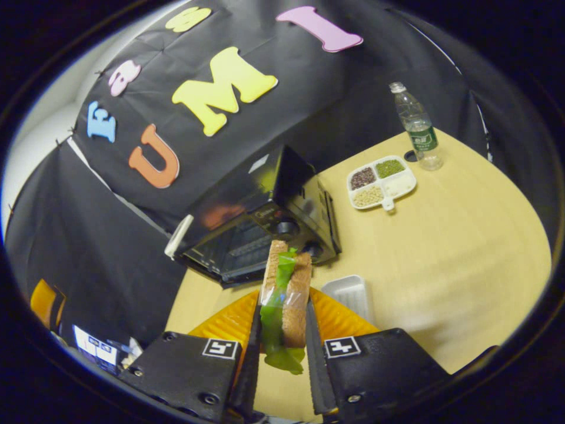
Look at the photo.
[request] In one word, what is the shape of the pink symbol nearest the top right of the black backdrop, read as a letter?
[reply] I
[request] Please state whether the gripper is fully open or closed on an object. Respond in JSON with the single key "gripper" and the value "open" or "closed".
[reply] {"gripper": "closed"}
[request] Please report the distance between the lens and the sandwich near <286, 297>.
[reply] 0.112 metres
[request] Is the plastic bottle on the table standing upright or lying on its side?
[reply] Standing upright
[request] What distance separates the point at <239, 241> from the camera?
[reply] 0.523 metres
